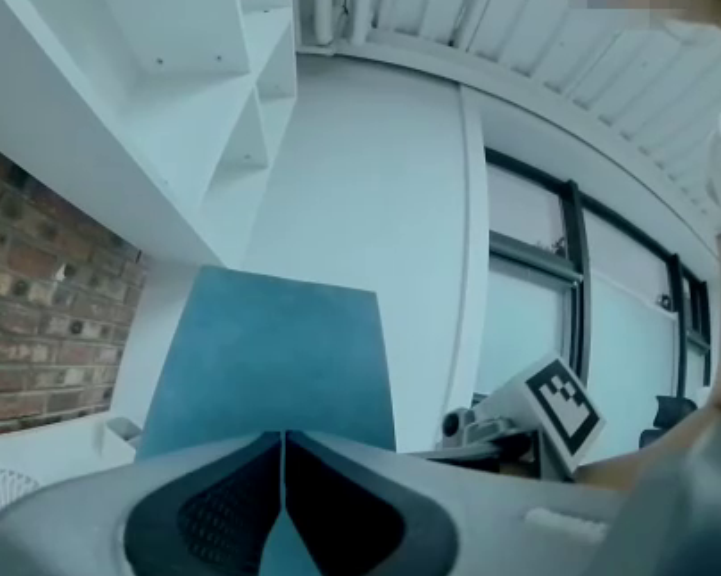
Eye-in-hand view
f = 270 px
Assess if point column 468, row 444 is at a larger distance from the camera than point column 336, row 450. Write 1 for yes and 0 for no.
1
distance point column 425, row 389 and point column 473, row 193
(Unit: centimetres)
85.9 cm.
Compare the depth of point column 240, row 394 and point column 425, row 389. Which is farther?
Point column 425, row 389.
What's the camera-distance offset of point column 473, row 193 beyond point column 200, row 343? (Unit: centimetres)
104.0 cm.
